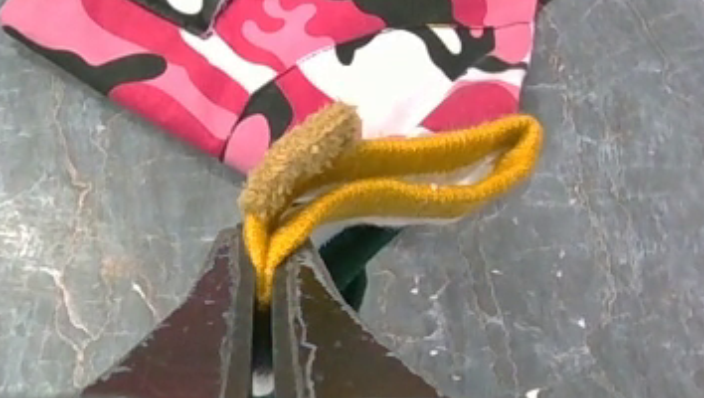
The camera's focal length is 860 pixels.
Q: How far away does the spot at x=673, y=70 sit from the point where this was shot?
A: 0.501 m
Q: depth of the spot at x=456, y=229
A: 0.454 m
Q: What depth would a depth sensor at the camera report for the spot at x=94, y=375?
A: 0.408 m
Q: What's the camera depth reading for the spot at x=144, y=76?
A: 0.436 m
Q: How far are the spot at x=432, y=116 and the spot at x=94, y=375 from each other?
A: 0.204 m
